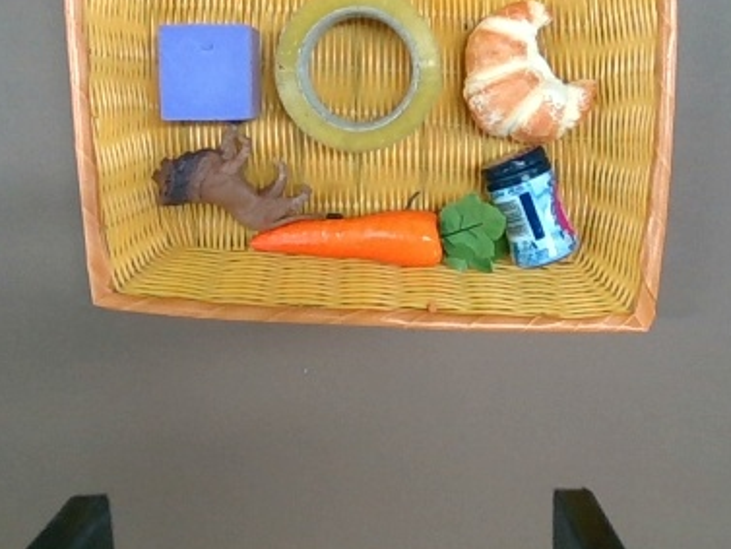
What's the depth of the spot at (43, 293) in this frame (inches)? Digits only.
23.4
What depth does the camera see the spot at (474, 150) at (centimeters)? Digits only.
55.4
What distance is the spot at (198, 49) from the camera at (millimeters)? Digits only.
488
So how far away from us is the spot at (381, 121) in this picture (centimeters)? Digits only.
51.5
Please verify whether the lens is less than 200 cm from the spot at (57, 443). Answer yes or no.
yes
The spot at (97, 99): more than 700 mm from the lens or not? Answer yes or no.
no
